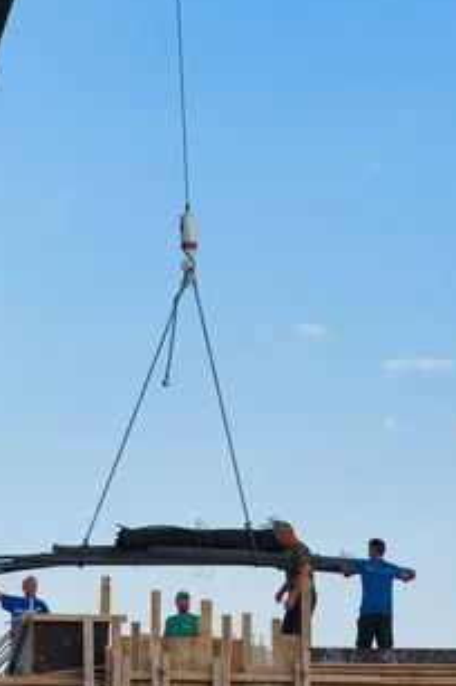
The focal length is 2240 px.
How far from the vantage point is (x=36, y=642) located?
24802mm

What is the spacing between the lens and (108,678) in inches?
938

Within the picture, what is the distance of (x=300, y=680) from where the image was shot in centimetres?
2400

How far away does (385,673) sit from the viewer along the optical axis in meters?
25.1

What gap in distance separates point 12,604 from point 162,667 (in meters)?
3.73

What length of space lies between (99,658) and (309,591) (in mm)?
2392

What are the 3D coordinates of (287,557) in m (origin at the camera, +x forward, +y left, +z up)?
(25.72, -0.67, -2.44)

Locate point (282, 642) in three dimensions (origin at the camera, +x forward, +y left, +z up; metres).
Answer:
(24.14, -0.58, -3.19)

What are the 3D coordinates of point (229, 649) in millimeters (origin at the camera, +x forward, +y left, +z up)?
(23968, -8, -3238)

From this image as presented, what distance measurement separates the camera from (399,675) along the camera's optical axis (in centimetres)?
2516

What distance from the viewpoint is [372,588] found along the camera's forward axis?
86.6 feet

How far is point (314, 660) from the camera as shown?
25223 millimetres

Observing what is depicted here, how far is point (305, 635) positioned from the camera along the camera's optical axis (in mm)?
24148

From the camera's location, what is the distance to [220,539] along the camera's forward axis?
26.2 m
